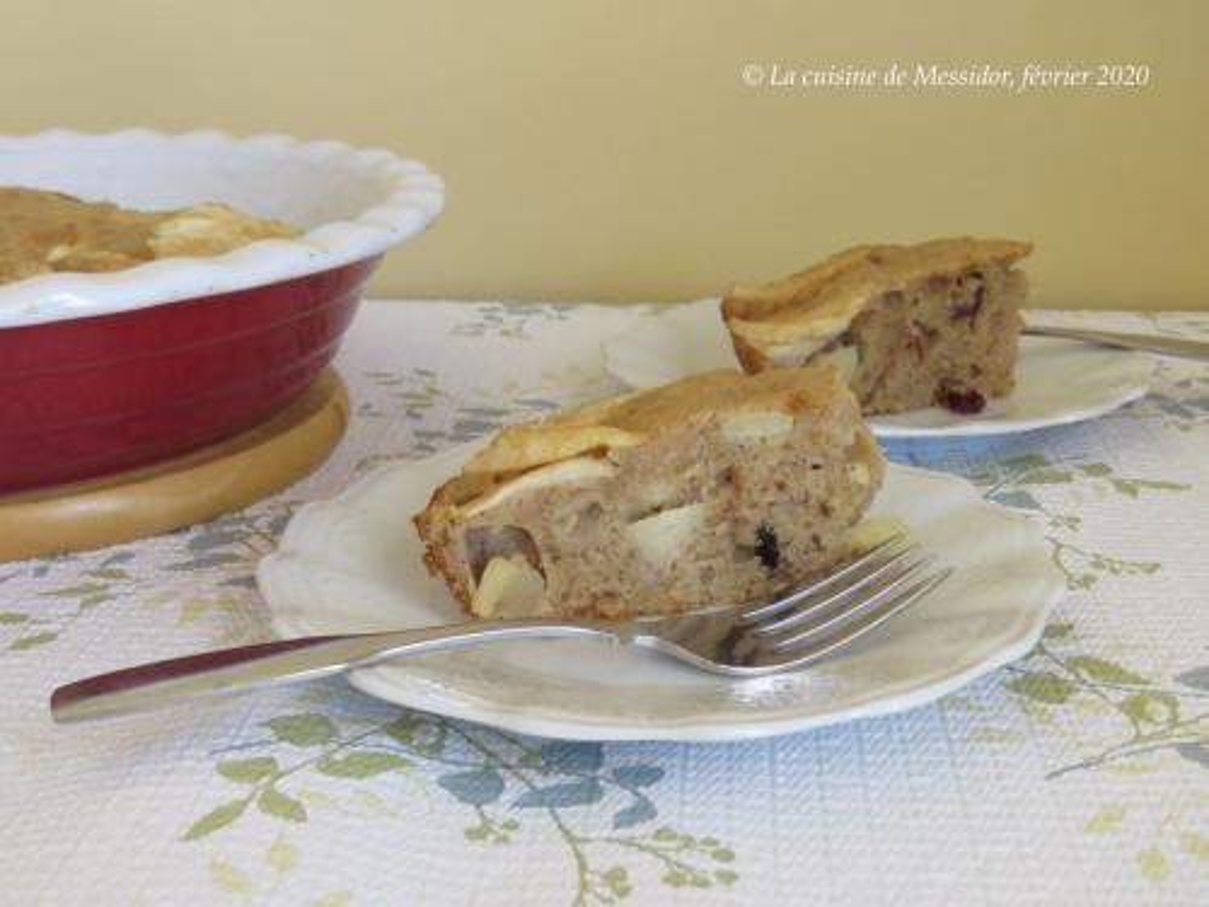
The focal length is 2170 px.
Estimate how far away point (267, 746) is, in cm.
45.2
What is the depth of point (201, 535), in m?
0.564
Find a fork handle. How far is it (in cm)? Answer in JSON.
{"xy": [284, 663], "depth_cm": 44.1}
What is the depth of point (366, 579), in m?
0.504
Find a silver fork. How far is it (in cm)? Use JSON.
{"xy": [683, 639], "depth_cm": 47.0}
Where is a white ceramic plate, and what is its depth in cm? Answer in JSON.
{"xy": [644, 688], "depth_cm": 45.8}
